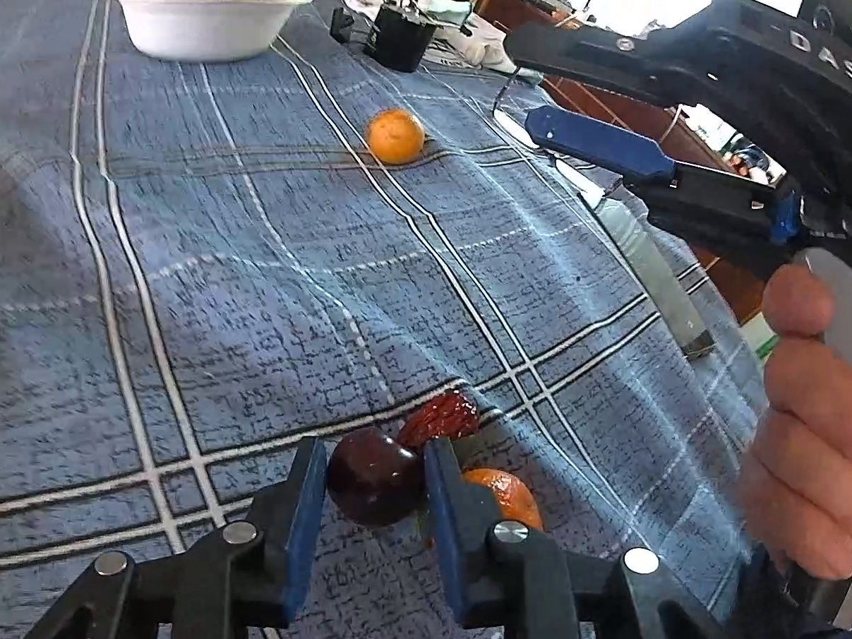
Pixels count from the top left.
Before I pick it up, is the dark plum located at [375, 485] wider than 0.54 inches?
yes
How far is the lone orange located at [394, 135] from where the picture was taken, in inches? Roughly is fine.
9 inches
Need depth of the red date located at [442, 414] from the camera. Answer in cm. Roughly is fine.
14 centimetres
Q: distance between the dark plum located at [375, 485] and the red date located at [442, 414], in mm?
40 millimetres
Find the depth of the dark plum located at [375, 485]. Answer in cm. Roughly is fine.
11 centimetres
